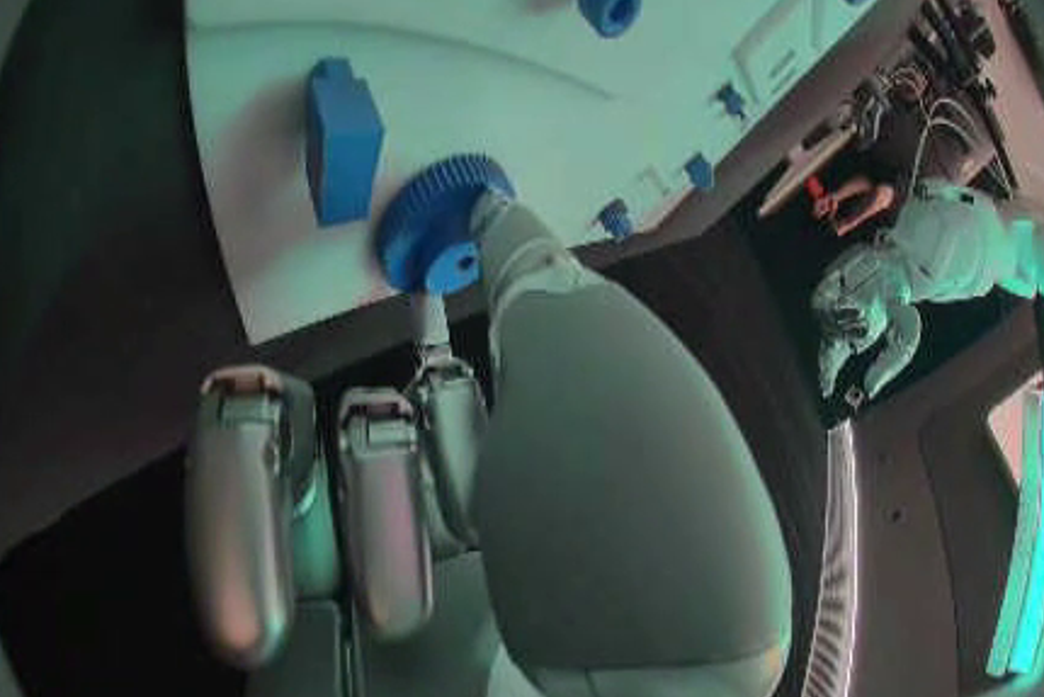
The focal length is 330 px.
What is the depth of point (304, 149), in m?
0.070
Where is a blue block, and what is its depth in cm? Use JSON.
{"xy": [343, 139], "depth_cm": 5.1}
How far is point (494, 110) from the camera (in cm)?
9.8
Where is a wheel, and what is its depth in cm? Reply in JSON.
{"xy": [443, 222], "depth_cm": 11.3}
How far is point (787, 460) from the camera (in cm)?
121.7
